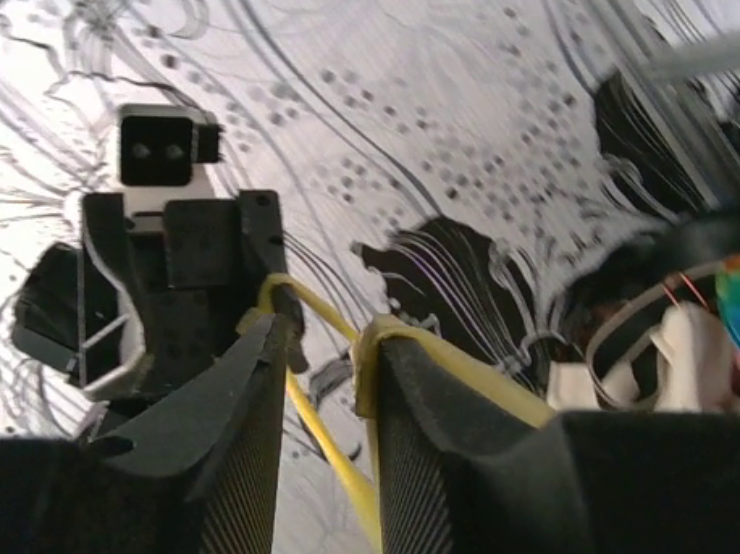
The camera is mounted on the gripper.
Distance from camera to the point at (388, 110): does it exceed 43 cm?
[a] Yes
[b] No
a
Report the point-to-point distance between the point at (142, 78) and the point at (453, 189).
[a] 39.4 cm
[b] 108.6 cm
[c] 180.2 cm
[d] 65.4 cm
a
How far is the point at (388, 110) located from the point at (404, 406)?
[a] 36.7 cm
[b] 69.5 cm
b
